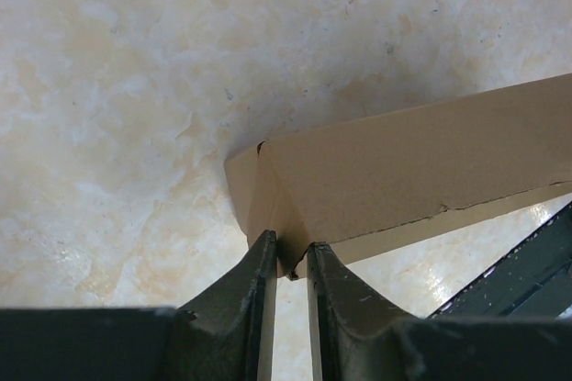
**Question:** sideways move needed to align with the cardboard near (373, 183)? Reply in plain English.
**Answer:** Approximately 3.1 cm to the right.

**Question:** How far forward until the jaws are level with the cardboard near (373, 183)? Reply in plain English.
**Answer:** Still 1.8 cm.

